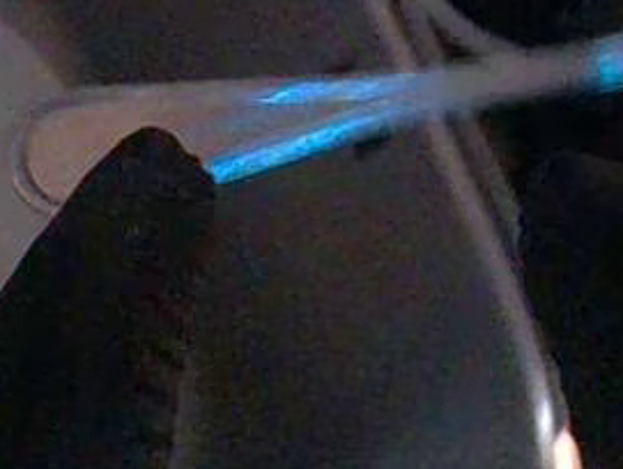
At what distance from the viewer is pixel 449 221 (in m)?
0.400

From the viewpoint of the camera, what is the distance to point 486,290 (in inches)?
15.46

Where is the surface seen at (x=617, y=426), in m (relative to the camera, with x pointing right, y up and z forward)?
(0.025, -0.016, 0.080)

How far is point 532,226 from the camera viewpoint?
0.326ft

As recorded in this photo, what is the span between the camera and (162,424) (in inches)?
2.95

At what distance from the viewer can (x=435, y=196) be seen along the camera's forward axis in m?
0.402

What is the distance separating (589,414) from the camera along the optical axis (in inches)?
3.35

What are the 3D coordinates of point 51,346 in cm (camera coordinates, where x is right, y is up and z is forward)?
(-1.9, -0.8, 6.9)

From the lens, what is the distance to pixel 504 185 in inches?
16.22

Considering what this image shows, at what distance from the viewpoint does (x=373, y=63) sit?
0.400 m

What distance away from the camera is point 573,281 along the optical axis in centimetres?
8.8

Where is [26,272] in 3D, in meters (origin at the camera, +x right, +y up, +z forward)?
(-0.024, -0.003, 0.077)
